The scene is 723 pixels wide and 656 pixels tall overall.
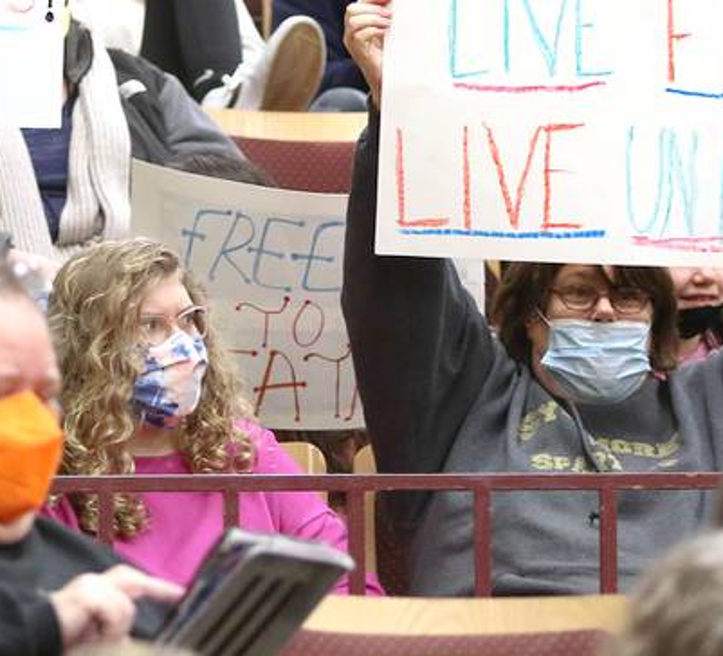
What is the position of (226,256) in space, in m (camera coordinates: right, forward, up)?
(-0.23, 10.74, 0.12)

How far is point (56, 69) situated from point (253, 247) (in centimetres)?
46

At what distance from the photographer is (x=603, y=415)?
377 inches

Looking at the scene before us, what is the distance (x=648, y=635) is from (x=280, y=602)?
1122mm

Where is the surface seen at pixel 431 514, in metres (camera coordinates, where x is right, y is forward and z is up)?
(0.10, 9.29, -0.27)

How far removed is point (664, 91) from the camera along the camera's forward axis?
9.54m

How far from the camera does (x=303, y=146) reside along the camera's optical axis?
12.1 metres

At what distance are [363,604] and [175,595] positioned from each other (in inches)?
32.7

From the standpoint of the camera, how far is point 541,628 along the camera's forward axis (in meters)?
7.72

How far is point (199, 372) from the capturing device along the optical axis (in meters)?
9.12

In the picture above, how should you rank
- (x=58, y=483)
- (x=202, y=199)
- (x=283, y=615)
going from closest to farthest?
(x=283, y=615)
(x=58, y=483)
(x=202, y=199)

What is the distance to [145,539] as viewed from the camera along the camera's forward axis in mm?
8784

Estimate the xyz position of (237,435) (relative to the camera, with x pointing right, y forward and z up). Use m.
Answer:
(-0.18, 9.24, -0.16)

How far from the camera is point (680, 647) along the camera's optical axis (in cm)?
578

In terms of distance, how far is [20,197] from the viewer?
36.7 feet

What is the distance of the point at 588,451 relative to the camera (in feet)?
30.7

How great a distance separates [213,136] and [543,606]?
4307 millimetres

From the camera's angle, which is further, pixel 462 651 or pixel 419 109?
pixel 419 109

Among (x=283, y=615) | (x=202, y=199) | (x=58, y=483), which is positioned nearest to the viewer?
(x=283, y=615)

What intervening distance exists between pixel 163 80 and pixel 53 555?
5117 millimetres

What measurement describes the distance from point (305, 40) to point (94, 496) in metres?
4.37

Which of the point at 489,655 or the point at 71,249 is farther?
the point at 71,249

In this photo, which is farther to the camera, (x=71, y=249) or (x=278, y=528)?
(x=71, y=249)
